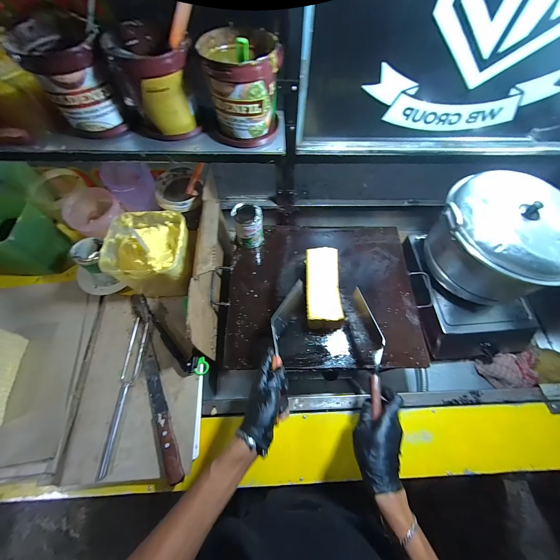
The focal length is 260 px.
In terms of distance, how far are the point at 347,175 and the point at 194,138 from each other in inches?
74.41

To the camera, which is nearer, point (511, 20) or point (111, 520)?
point (511, 20)

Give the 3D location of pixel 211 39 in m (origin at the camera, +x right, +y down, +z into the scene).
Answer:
(-0.112, -0.395, 0.432)

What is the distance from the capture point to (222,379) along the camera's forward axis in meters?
0.768

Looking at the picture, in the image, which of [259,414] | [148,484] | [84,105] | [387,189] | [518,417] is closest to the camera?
[259,414]

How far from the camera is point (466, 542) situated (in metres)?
1.192

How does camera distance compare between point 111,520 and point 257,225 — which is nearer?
point 257,225

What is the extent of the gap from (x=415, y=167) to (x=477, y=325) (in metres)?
1.545

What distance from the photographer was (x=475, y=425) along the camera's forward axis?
52.7 cm

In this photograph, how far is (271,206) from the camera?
31.77 inches

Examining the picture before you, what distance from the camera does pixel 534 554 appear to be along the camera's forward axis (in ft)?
3.753

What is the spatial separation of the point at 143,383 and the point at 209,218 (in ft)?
1.249

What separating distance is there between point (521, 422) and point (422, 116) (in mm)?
717

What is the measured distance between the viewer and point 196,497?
34.1cm

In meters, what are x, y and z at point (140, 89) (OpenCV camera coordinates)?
(-0.224, -0.306, 0.426)

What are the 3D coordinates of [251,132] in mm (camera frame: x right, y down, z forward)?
(-51, -268, 472)

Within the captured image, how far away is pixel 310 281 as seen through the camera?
609 mm

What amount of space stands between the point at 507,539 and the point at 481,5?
202.5 centimetres

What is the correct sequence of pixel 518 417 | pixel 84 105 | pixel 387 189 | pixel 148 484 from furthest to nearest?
pixel 387 189 > pixel 518 417 > pixel 148 484 > pixel 84 105

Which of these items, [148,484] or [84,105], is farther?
[148,484]

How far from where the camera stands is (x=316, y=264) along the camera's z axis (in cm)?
62.1

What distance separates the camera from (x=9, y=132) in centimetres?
46.4

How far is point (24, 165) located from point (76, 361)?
50.1cm
